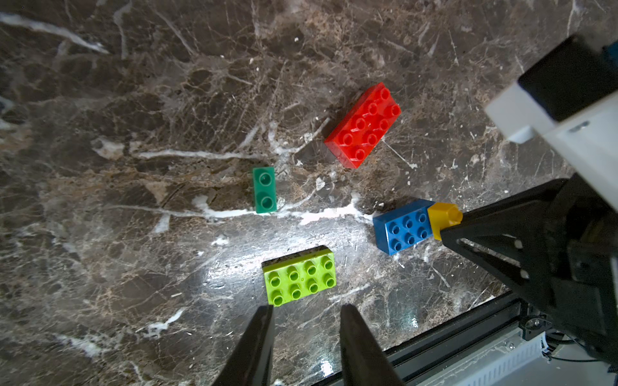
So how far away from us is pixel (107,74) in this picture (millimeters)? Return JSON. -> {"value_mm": 135}
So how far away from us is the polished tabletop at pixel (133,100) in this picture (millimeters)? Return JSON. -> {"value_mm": 141}
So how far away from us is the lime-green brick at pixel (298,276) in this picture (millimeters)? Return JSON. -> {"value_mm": 183}
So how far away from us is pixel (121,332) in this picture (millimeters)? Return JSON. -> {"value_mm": 156}
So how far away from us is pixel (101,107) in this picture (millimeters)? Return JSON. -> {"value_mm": 136}
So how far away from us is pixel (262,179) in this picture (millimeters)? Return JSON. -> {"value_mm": 156}
